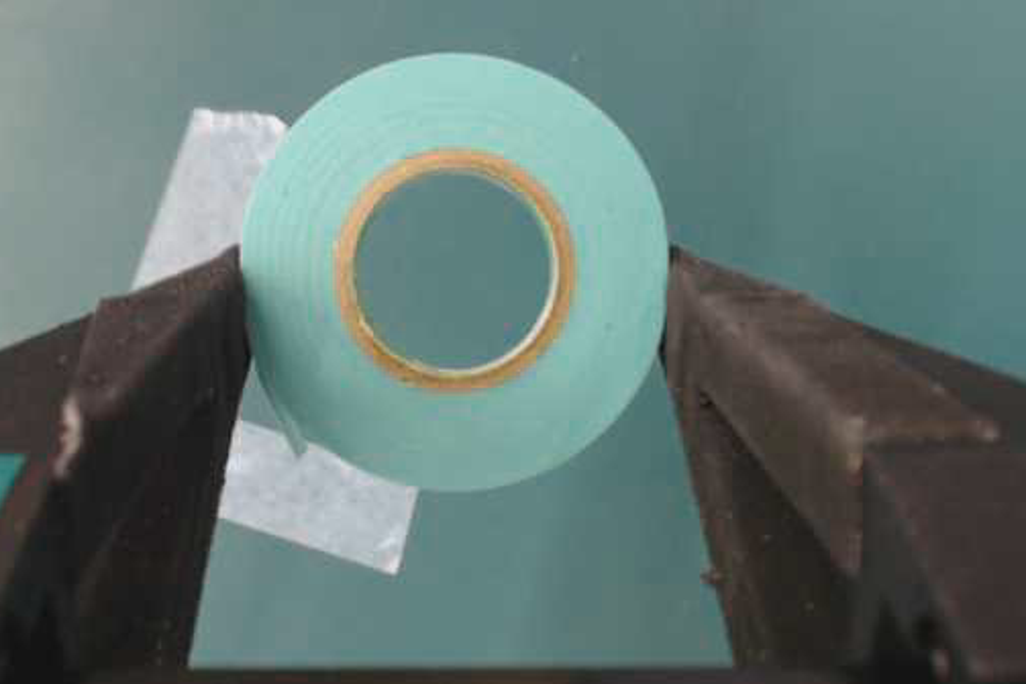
Measured across, the tape @ <494, 423> comes to 5 centimetres.
